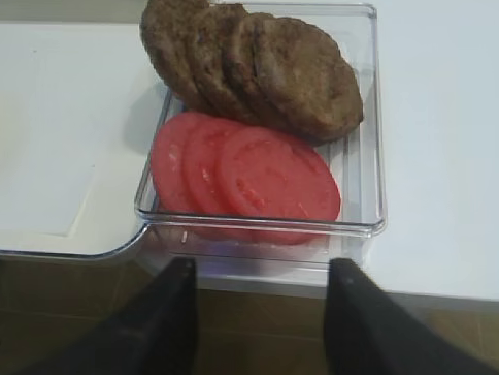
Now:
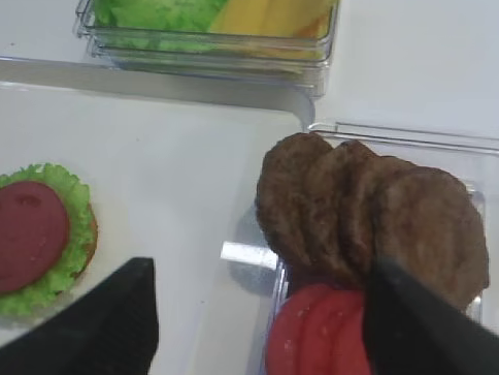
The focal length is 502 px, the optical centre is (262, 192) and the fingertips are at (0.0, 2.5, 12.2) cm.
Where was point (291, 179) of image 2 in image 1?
[176, 16]
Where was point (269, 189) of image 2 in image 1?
[153, 12]
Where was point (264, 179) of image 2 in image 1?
[148, 7]
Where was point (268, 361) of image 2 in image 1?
[152, 165]
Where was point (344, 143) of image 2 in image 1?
[228, 4]
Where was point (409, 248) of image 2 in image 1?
[286, 67]
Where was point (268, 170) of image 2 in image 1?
[152, 1]
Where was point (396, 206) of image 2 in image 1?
[272, 32]
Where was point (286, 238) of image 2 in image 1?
[170, 56]
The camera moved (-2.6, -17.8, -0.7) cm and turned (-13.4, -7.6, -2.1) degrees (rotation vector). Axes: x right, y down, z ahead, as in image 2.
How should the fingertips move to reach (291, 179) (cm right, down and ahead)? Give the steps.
In image 1: (176, 16)
Lens distortion: small
Corrected for the turn = (176, 16) rotated by (13.4, 7.6, 2.1) degrees = (247, -129)
Disparity in y = -129 - 179 = -308 px
Pixels from centre = -129 - 192 = -321 px
Depth = (focal length · move down - pixels from centre · move ahead) / disparity = (502 · (-17.8) - (-321) · (-0.7)) / (-308) = (-8935.6 - 224.7) / (-308) = -9160.3 / (-308) = 29.7 cm
Right of the camera = (x - centre x) · depth / focal length = (291 - 262) · 29.7 / 502 = 1.7 cm
Down from the camera = (y - centre y) · depth / focal length = (179 - 192) · 29.7 / 502 = -0.8 cm
From the fingertips = (right, down, depth) - fingertips = (1.7, -0.8, 29.7) - (0.0, 2.5, 12.2) = (1.7, -3.3, 17.5) cm
Between the fingers? no
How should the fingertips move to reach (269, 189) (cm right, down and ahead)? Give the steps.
In image 1: (153, 12)
Lens distortion: small
Corrected for the turn = (153, 12) rotated by (13.4, 7.6, 2.1) degrees = (222, -133)
Disparity in y = -133 - 189 = -322 px
Pixels from centre = -133 - 192 = -325 px
Depth = (focal length · move down - pixels from centre · move ahead) / disparity = (502 · (-17.8) - (-325) · (-0.7)) / (-322) = (-8935.6 - 227.5) / (-322) = -9163.1 / (-322) = 28.5 cm
Right of the camera = (x - centre x) · depth / focal length = (269 - 262) · 28.5 / 502 = 0.4 cm
Down from the camera = (y - centre y) · depth / focal length = (189 - 192) · 28.5 / 502 = -0.2 cm
From the fingertips = (right, down, depth) - fingertips = (0.4, -0.2, 28.5) - (0.0, 2.5, 12.2) = (0.4, -2.7, 16.3) cm
Between the fingers? no
